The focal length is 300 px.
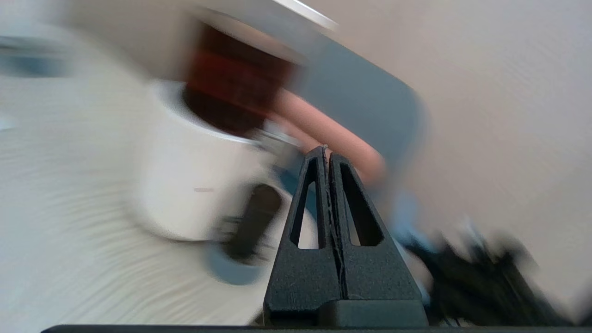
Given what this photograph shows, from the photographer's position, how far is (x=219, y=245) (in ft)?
1.792

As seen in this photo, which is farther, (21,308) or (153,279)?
(153,279)

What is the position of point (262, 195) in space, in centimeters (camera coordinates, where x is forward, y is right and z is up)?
(50.5, -5.5, -4.3)

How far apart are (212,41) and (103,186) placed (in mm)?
394

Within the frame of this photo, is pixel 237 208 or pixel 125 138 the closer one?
pixel 237 208

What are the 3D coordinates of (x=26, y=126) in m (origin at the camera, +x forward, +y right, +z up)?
(0.655, -0.590, 0.093)

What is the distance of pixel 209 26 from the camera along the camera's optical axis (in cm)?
41.0

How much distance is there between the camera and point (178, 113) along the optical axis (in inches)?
17.72

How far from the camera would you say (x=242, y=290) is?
1.814ft

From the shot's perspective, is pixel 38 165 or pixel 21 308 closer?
pixel 21 308

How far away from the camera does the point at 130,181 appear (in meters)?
0.646

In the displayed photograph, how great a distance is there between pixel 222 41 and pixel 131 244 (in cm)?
37.8

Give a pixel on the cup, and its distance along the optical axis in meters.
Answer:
(185, 179), 0.487 meters

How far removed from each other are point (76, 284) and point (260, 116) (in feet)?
1.196

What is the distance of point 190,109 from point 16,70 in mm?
691

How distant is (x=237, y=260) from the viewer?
1.768ft

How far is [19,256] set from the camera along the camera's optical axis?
433 millimetres

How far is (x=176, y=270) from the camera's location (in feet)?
1.718
